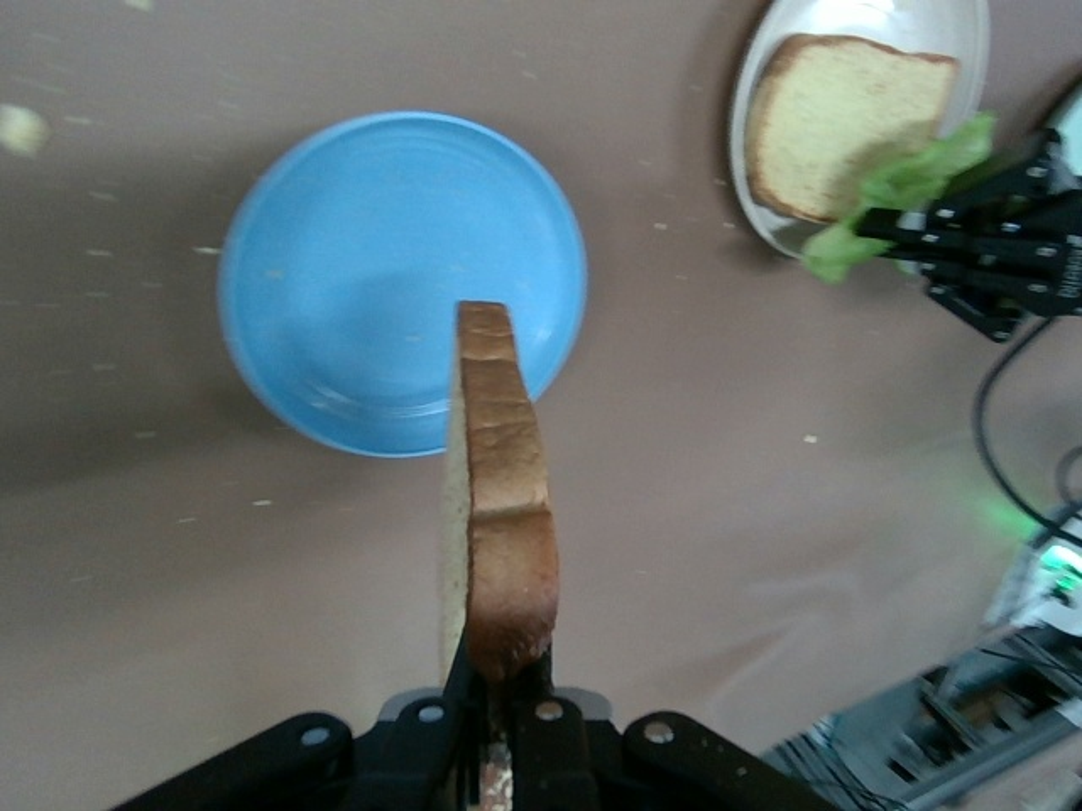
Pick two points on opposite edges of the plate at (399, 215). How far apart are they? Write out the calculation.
Physical span ≈ 19.8 cm
Edge pixels: (238, 369), (559, 192)
Span in pixels = √((559 - 238)² + (369 - 192)²) = 367 px
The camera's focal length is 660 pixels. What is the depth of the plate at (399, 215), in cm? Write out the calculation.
Distance from the camera = focal length · physical span / span in pixels = 660 · 19.8 / 367 = 35.6 cm
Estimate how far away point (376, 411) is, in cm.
40.5
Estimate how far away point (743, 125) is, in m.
0.402
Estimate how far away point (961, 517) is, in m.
0.779
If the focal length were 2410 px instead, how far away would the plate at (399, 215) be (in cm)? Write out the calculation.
Distance from the camera = focal length · physical span / span in pixels = 2410 · 19.8 / 367 = 130.0 cm
